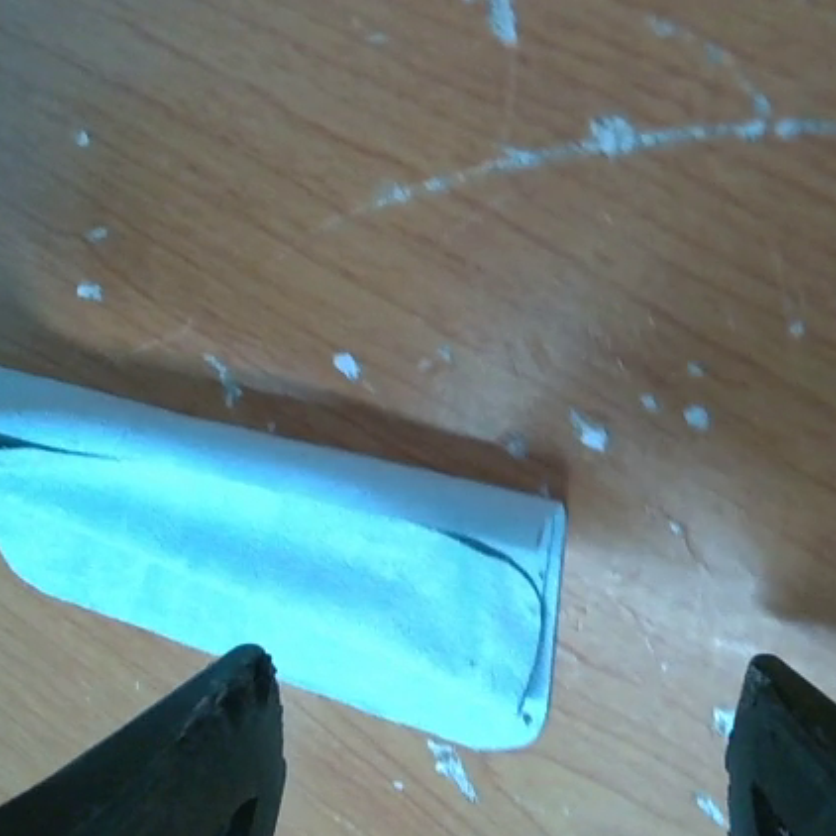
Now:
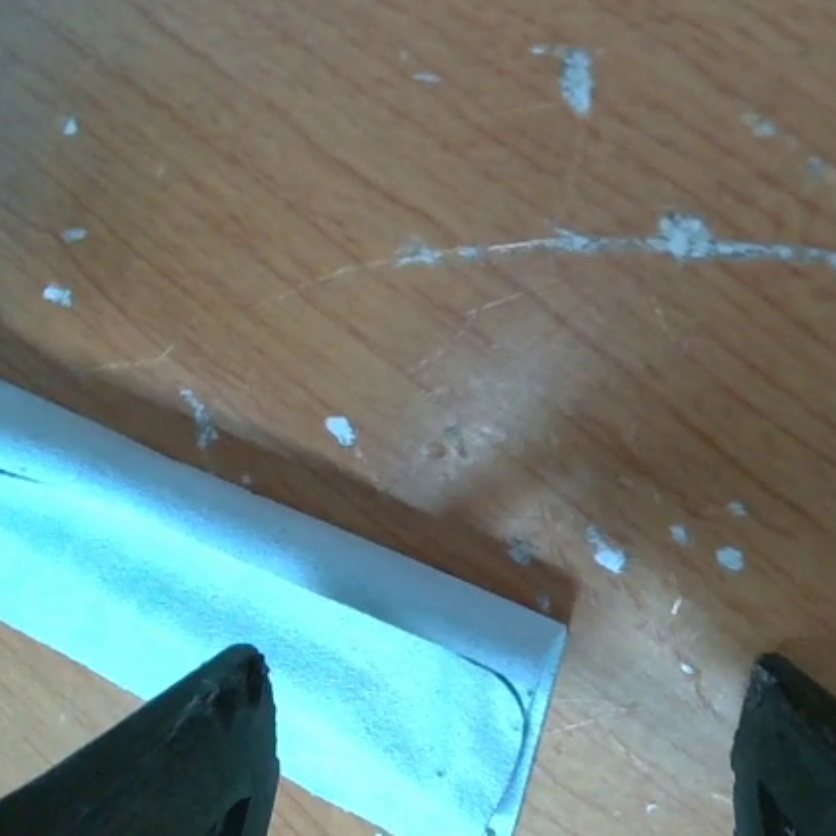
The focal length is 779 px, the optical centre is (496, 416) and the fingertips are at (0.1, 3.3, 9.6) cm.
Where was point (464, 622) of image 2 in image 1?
[474, 519]
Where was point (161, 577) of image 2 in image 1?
[207, 529]
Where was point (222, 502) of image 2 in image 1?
[250, 448]
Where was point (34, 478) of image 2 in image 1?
[84, 451]
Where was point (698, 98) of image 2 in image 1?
[605, 12]
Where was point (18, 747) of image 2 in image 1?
[101, 722]
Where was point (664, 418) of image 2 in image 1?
[621, 301]
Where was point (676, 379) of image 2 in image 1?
[625, 263]
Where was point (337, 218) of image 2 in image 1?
[319, 176]
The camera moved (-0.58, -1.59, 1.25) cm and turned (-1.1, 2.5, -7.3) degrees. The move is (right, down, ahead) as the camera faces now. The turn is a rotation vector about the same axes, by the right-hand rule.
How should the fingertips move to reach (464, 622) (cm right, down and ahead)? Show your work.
Same point in image 1: (474, 519)
Lens distortion: small
Corrected for the turn = (474, 519) rotated by (1.1, -2.5, 7.3) degrees = (428, 498)
Parallax in y = 498 - 622 = -124 px
Pixels from centre = 498 - 416 = 82 px
Depth = (focal length × move down - pixels from centre × move ahead) / parallax = (779 × (-1.59) - 82 × 1.25) / (-124) = (-1238.61 - 102.5) / (-124) = -1341.11 / (-124) = 10.8 cm
Right of the camera = (x - centre x) × depth / focal length = (464 - 496) × 10.8 / 779 = -0.4 cm
Down from the camera = (y - centre y) × depth / focal length = (622 - 416) × 10.8 / 779 = 2.9 cm
From the fingertips = (right, down, depth) - fingertips = (-0.4, 2.9, 10.8) - (0.1, 3.3, 9.6) = (-0.5, -0.4, 1.2) cm
If I closed now, would that point be between the fingertips? maybe
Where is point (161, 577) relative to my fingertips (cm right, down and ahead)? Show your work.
Same point in image 1: (207, 529)
Lens distortion: small
Corrected for the turn = (207, 529) rotated by (1.1, -2.5, 7.3) degrees = (157, 475)
Parallax in y = 475 - 577 = -102 px
Pixels from centre = 475 - 416 = 59 px
Depth = (focal length × move down - pixels from centre × move ahead) / parallax = (779 × (-1.59) - 59 × 1.25) / (-102) = (-1238.61 - 73.75) / (-102) = -1312.36 / (-102) = 12.9 cm
Right of the camera = (x - centre x) × depth / focal length = (161 - 496) × 12.9 / 779 = -5.5 cm
Down from the camera = (y - centre y) × depth / focal length = (577 - 416) × 12.9 / 779 = 2.7 cm
From the fingertips = (right, down, depth) - fingertips = (-5.5, 2.7, 12.9) - (0.1, 3.3, 9.6) = (-5.6, -0.6, 3.3) cm
If I closed now, would that point be between the fingertips? no
